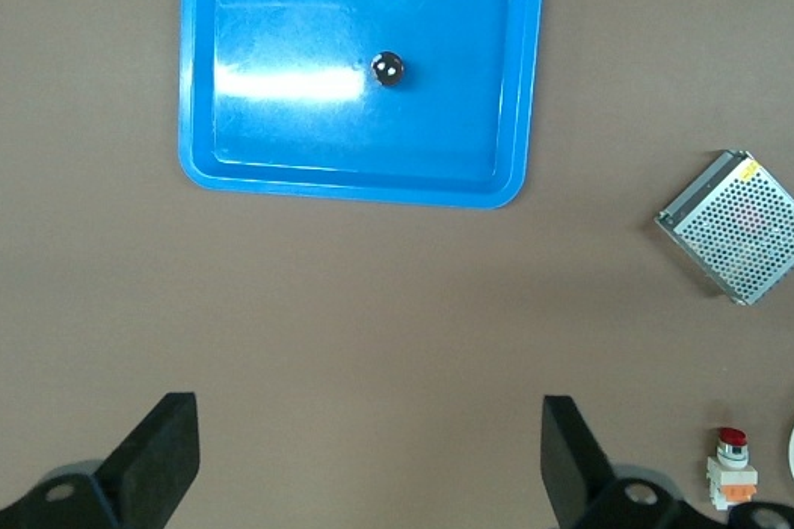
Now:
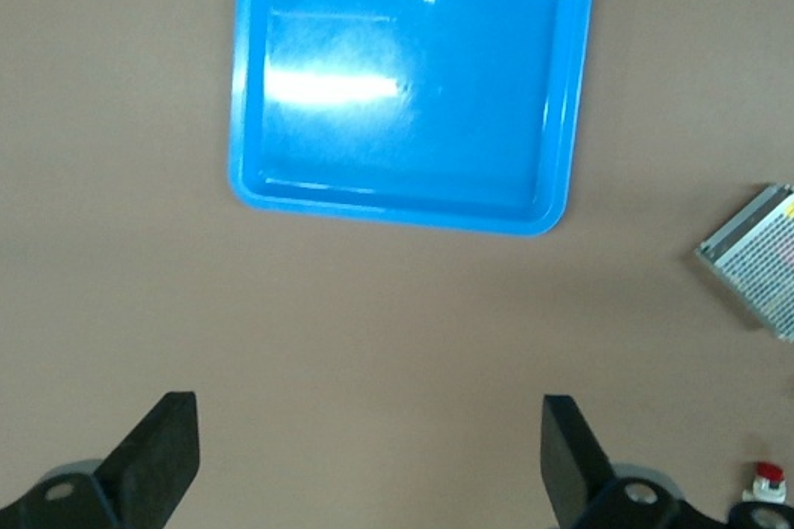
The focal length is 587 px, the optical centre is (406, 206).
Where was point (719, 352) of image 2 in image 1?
[681, 321]
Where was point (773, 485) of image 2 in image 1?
[736, 450]
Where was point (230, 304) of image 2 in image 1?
[185, 291]
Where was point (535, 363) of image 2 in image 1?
[500, 339]
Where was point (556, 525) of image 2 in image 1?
on the gripper
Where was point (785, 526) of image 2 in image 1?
on the gripper
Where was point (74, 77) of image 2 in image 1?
[11, 58]
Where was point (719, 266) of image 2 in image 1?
[678, 233]
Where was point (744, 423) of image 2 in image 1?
[707, 390]
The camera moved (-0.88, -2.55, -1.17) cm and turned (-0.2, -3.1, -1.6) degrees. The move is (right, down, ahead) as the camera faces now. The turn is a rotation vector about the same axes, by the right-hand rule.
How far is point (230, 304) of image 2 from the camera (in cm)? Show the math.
In image 1: (185, 291)
Lens distortion: small
Without the rotation = (185, 291) rotated by (0.2, 3.1, 1.6) degrees = (218, 282)
Shift in y = 282 - 304 = -22 px
Pixels from centre = 282 - 206 = 76 px
Depth = (focal length × move down - pixels from centre × move ahead) / shift = (587 × (-2.55) - 76 × (-1.17)) / (-22) = (-1496.85 - (-88.92)) / (-22) = -1407.93 / (-22) = 64.0 cm
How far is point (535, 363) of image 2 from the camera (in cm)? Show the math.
In image 1: (500, 339)
Lens distortion: small
Without the rotation = (500, 339) rotated by (0.2, 3.1, 1.6) degrees = (529, 341)
Shift in y = 341 - 363 = -22 px
Pixels from centre = 341 - 206 = 135 px
Depth = (focal length × move down - pixels from centre × move ahead) / shift = (587 × (-2.55) - 135 × (-1.17)) / (-22) = (-1496.85 - (-157.95)) / (-22) = -1338.9 / (-22) = 60.9 cm
